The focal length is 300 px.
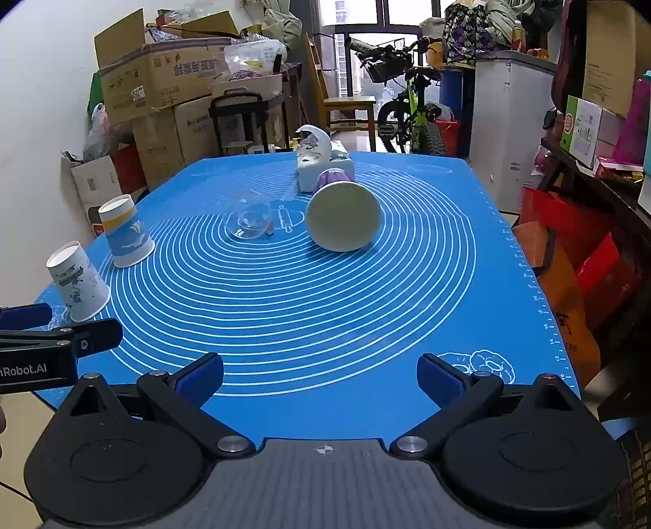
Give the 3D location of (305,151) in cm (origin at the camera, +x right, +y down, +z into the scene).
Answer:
(-3.1, -22.7, 47.7)

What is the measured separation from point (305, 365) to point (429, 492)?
7.51 inches

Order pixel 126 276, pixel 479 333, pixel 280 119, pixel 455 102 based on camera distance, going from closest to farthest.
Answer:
pixel 479 333 → pixel 126 276 → pixel 280 119 → pixel 455 102

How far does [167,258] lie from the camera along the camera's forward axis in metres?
0.362

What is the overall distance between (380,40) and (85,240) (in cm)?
295.2

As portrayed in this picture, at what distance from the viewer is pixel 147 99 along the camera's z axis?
2.185 feet

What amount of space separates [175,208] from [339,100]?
1.669 metres

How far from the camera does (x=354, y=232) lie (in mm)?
327

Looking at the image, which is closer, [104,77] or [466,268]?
[466,268]

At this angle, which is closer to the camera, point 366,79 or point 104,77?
point 104,77

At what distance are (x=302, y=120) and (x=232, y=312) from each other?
1918 mm

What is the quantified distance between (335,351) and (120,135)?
121.0 cm

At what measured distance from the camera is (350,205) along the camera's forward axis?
1.016 feet

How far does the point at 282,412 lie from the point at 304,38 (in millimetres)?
2039

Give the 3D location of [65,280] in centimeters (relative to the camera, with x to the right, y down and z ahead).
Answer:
(-28.6, -0.7, 24.6)

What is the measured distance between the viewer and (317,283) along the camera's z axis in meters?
0.302

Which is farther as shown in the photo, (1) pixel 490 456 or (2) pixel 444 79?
(2) pixel 444 79

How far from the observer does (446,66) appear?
1523 millimetres

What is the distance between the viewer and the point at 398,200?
436 millimetres

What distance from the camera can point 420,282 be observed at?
0.292 meters

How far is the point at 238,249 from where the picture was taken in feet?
1.192

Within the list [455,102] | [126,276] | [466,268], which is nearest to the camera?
[466,268]

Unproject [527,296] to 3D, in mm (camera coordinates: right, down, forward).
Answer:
(210, 10, 264)
